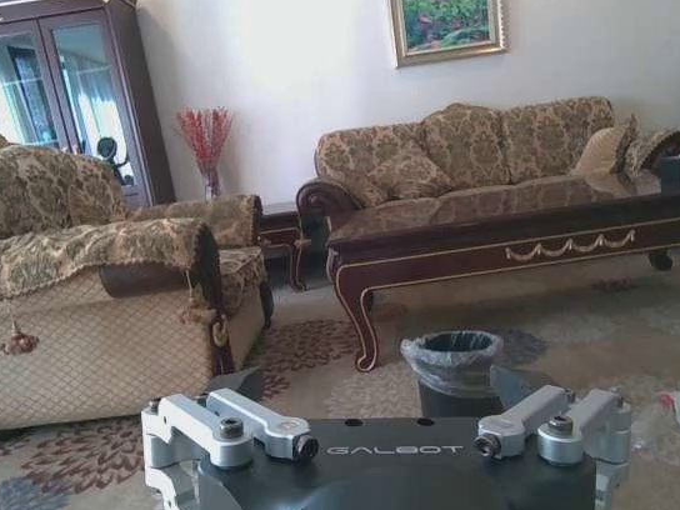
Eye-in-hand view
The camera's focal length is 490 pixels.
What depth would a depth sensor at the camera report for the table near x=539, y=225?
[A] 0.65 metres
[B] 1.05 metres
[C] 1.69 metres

C

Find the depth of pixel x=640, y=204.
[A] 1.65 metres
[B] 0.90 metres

A

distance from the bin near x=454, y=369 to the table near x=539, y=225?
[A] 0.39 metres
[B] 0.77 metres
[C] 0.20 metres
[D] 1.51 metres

B

